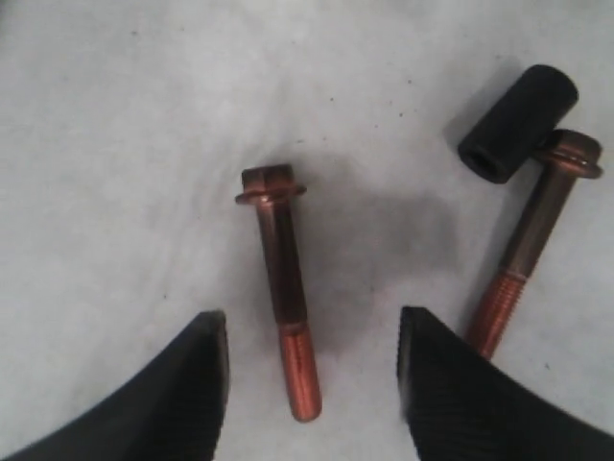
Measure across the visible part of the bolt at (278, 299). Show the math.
Real size: about 6.5 cm
Edge pixels: (268, 166), (286, 388)
Size in pixels = sqrt((286 - 268)^2 + (388 - 166)^2) = 223 px
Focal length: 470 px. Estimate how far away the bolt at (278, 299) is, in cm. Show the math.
Depth = focal length * real size / size in pixels = 470 * 6.5 / 223 = 13.7 cm
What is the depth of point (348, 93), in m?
0.142
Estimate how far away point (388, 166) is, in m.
0.144
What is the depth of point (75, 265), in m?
0.131
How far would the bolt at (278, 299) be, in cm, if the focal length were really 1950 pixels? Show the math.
Depth = focal length * real size / size in pixels = 1950 * 6.5 / 223 = 56.8 cm
